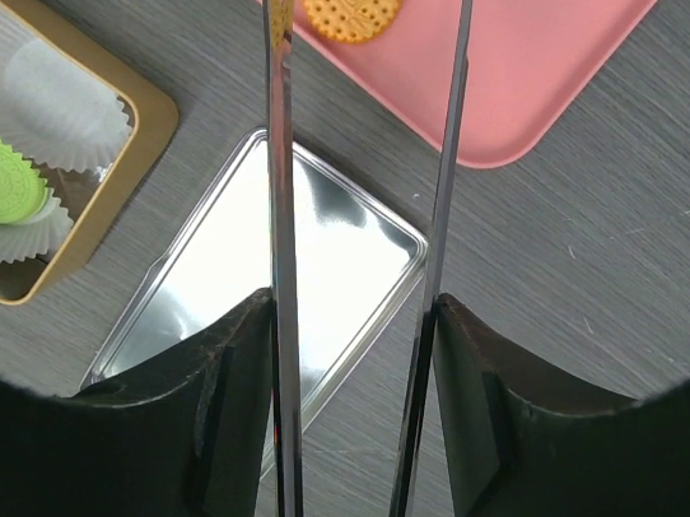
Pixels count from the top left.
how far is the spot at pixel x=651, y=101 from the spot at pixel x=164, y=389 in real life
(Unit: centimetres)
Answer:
28.0 centimetres.
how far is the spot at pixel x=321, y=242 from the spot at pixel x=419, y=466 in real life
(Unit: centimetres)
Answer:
15.9 centimetres.
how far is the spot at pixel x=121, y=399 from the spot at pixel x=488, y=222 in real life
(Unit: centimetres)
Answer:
23.5 centimetres.
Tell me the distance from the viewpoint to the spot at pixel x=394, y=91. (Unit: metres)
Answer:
0.250 metres.
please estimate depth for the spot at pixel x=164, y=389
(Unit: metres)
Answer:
0.076 metres.
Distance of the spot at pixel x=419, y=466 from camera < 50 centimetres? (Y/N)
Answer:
Y.
